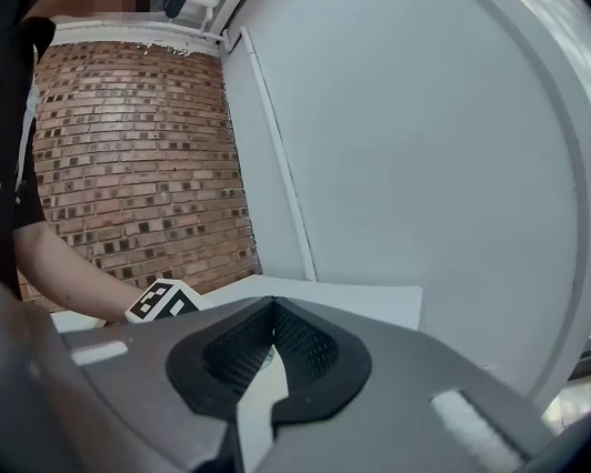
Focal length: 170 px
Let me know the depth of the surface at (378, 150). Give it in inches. about 16.9 inches
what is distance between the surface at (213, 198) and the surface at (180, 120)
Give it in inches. about 20.1 inches
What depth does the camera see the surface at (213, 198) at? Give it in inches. about 32.6 inches
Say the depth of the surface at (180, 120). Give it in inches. about 26.8 inches
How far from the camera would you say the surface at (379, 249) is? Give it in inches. about 20.0 inches
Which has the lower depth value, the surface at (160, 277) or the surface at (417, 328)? the surface at (417, 328)
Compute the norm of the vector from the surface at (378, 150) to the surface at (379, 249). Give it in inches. about 11.6 inches
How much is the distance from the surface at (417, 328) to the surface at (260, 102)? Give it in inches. about 41.1 inches
